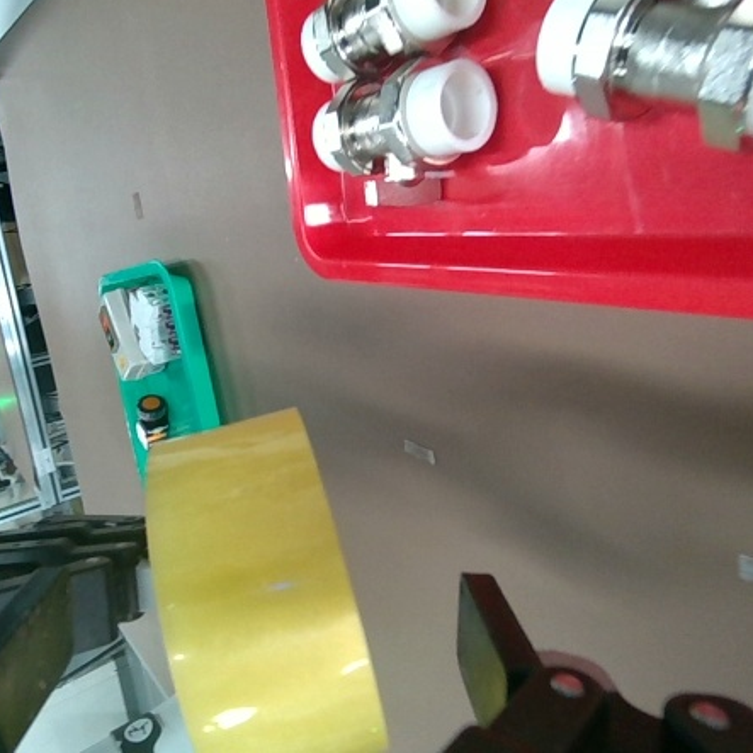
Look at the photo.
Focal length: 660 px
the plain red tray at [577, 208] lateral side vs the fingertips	Right.
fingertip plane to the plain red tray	14.4 centimeters.
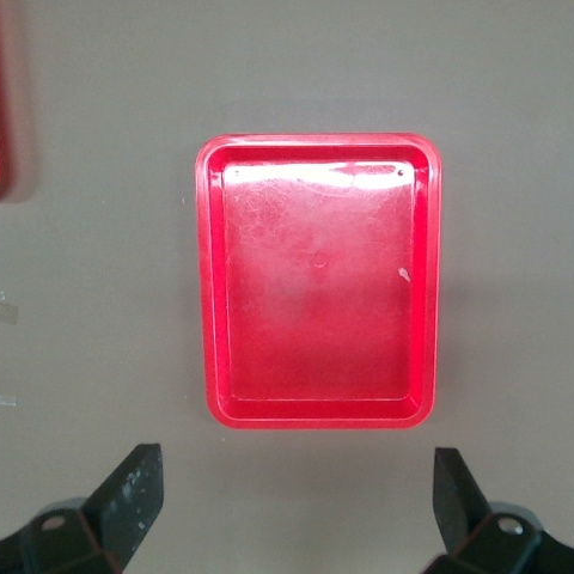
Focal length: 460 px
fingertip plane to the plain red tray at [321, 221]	38.3 centimeters.
